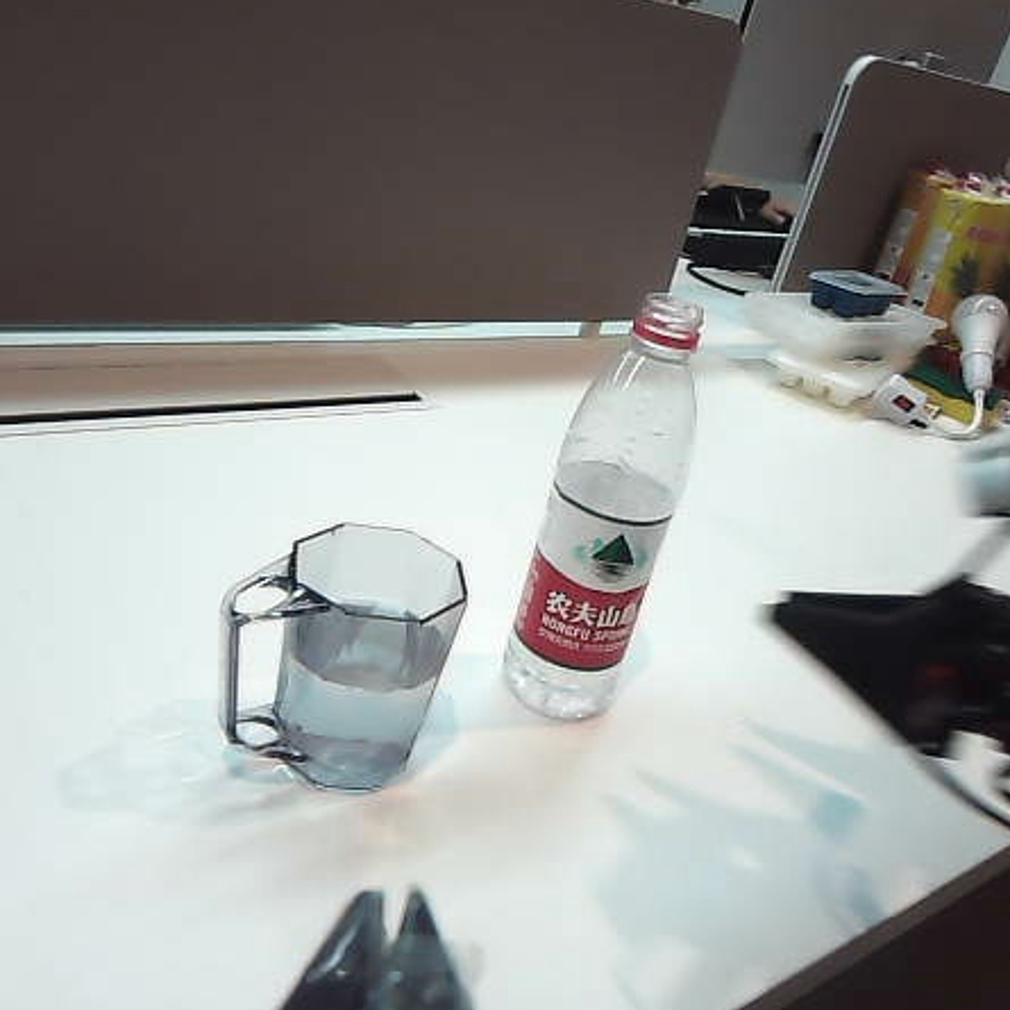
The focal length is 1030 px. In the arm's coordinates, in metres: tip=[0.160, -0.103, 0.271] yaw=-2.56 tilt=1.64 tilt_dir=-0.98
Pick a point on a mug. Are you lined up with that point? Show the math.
Mug: at (364, 654)
Where the gripper would land if it went straight down: below the image
Error right in the image ≈ -0.019 m
Error up in the image ≈ 0.307 m
Image right, in the arm's axes = (cos(yaw), sin(yaw)) = (cos(-2.56), sin(-2.56)) = (-0.836, -0.549)
Image up, in the arm's axes = (-sin(yaw), cos(yaw)) = (0.549, -0.836)
Move = error right · image right + error up · image up = -0.019 · (-0.836, -0.549) + 0.307 · (0.549, -0.836) = (0.184, -0.246) m
Target = tip + move = (0.160, -0.103) + (0.184, -0.246) = (0.344, -0.349) m
Distance to move = √(0.184² + (-0.246)²) = 0.307 m
Lined up (within 0.02 m)? 0.307 ≥ 0.02, so no
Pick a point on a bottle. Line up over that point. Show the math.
Bottle: at (620, 473)
Where the gripper would land if it went straight down: below the image
Error right in the image ≈ 0.088 m
Error up in the image ≈ 0.394 m
Image right, in the arm's axes = (cos(yaw), sin(yaw)) = (cos(-2.56), sin(-2.56)) = (-0.836, -0.549)
Image up, in the arm's axes = (-sin(yaw), cos(yaw)) = (0.549, -0.836)
Move = error right · image right + error up · image up = 0.088 · (-0.836, -0.549) + 0.394 · (0.549, -0.836) = (0.143, -0.378) m
Target = tip + move = (0.160, -0.103) + (0.143, -0.378) = (0.303, -0.481) m
Distance to move = √(0.143² + (-0.378)²) = 0.404 m
Lined up before the move (within 0.02 m)? 0.404 ≥ 0.02, so no
